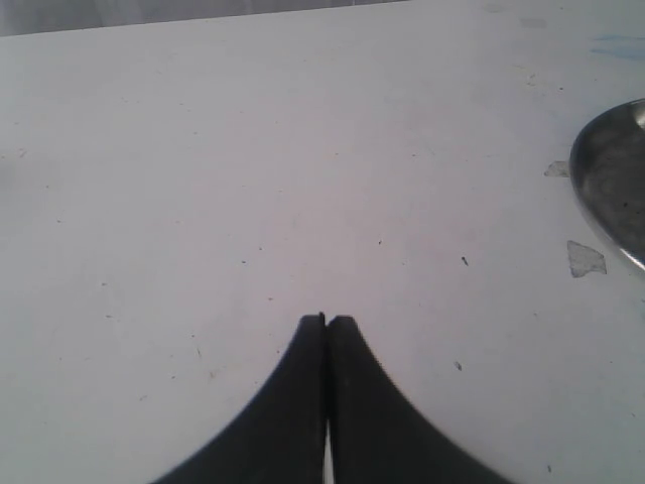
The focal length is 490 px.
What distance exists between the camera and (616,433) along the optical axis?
22.5cm

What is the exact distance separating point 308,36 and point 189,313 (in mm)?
418

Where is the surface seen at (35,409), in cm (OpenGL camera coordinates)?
(-14.0, -9.3, -24.6)

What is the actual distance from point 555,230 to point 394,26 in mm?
375

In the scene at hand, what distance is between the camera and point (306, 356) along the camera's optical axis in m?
0.094

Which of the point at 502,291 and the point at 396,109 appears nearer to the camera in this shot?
the point at 502,291

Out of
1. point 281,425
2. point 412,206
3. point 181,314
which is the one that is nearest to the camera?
point 281,425

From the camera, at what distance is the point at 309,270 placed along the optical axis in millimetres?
306

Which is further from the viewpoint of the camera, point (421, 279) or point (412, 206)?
point (412, 206)

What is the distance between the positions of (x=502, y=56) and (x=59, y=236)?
1.466 ft

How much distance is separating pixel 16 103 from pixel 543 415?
0.529 meters

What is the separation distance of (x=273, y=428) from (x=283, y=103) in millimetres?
425

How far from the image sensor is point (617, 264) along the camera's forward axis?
0.986ft

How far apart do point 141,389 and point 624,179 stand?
1.121ft

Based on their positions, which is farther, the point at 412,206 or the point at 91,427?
the point at 412,206

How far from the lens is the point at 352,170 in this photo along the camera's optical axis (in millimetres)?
383

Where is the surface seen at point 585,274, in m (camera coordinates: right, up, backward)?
(0.156, -0.033, -0.296)

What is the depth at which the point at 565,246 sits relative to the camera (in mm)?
313

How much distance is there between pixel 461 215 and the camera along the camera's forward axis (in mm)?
339

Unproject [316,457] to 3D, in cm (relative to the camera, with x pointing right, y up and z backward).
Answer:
(-0.1, -3.1, -6.4)

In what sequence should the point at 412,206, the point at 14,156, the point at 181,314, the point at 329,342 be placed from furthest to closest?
the point at 14,156, the point at 412,206, the point at 181,314, the point at 329,342

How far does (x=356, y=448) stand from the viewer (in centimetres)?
6.6

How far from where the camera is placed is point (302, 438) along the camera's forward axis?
0.069 meters
